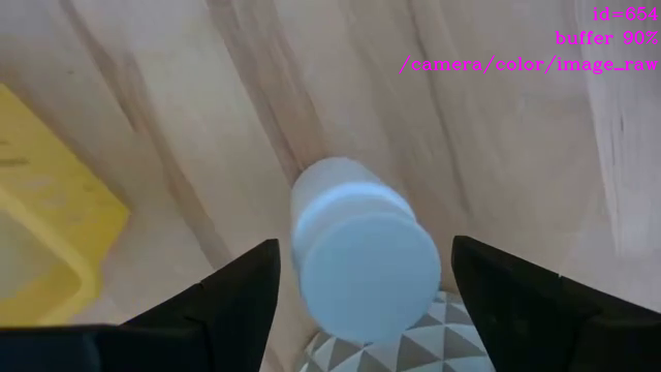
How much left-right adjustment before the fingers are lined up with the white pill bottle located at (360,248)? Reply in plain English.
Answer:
Laterally, the white pill bottle located at (360,248) lies away from the gripper tips by 0.4 cm left.
